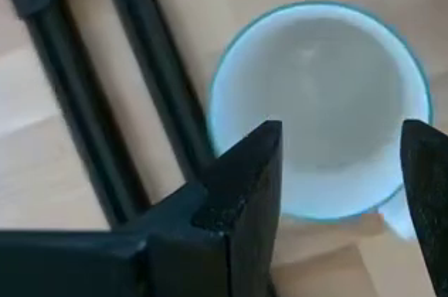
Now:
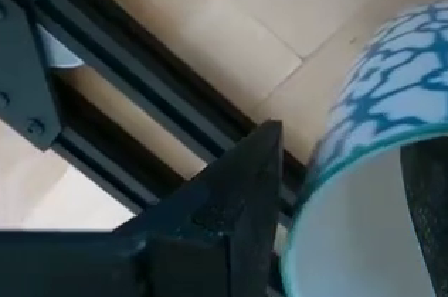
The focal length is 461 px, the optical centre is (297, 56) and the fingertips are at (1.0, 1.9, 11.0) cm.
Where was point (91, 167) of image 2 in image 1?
[47, 49]
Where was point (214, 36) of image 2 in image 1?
[193, 0]
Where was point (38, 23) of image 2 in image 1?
out of view
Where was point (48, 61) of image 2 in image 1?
out of view
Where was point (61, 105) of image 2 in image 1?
out of view
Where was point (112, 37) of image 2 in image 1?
out of view
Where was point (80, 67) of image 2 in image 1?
out of view
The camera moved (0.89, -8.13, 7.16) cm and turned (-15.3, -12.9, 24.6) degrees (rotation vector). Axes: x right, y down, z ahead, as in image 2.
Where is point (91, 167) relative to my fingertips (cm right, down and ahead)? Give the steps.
Same point in image 1: (47, 49)
Lens distortion: small
With the camera's turn undone = (47, 49) rotated by (15.3, 12.9, -24.6) degrees = (157, 10)
Disparity in y = 10 − 167 = -157 px
Pixels from centre = 10 − 56 = -46 px
Depth = (focal length × move down − pixels from centre × move ahead) ÷ disparity = (461 × (-8.13) − (-46) × 7.16) ÷ (-157) = (-3747.93 − (-329.36)) ÷ (-157) = -3418.57 ÷ (-157) = 21.8 cm
Right of the camera = (x − centre x) × depth ÷ focal length = (91 − 297) × 21.8 ÷ 461 = -9.7 cm
Down from the camera = (y − centre y) × depth ÷ focal length = (167 − 56) × 21.8 ÷ 461 = 5.2 cm
Offset = (right, down, depth) − fingertips = (-9.7, 5.2, 21.8) − (1.0, 1.9, 11.0) = (-10.7, 3.3, 10.8) cm
Between the fingers? no
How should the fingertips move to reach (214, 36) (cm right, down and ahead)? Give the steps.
Same point in image 1: (193, 0)
Lens distortion: small
With the camera's turn undone = (193, 0) rotated by (15.3, 12.9, -24.6) degrees = (252, -96)
Disparity in y = -96 − 36 = -132 px
Pixels from centre = -96 − 56 = -152 px
Depth = (focal length × move down − pixels from centre × move ahead) ÷ disparity = (461 × (-8.13) − (-152) × 7.16) ÷ (-132) = (-3747.93 − (-1088.32)) ÷ (-132) = -2659.61 ÷ (-132) = 20.1 cm
Right of the camera = (x − centre x) × depth ÷ focal length = (214 − 297) × 20.1 ÷ 461 = -3.6 cm
Down from the camera = (y − centre y) × depth ÷ focal length = (36 − 56) × 20.1 ÷ 461 = -0.9 cm
Offset = (right, down, depth) − fingertips = (-3.6, -0.9, 20.1) − (1.0, 1.9, 11.0) = (-4.6, -2.8, 9.1) cm
Between the fingers? no
